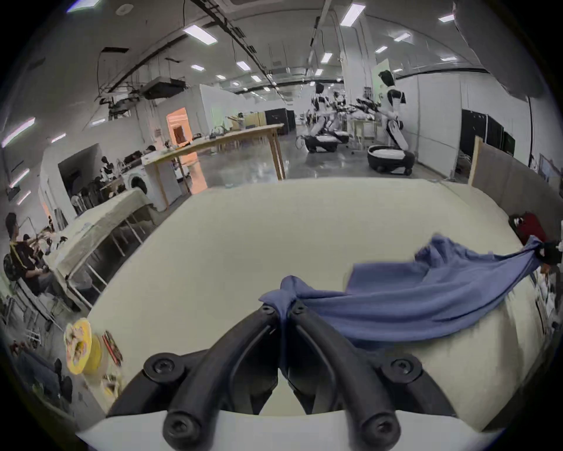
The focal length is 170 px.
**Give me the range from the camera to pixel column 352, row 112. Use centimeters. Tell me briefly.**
Its depth is about 338.3 cm.

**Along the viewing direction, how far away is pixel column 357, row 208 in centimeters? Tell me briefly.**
Pixel column 357, row 208 sits about 57.7 cm away.

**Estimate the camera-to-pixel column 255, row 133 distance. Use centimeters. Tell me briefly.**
Around 140.0 cm.

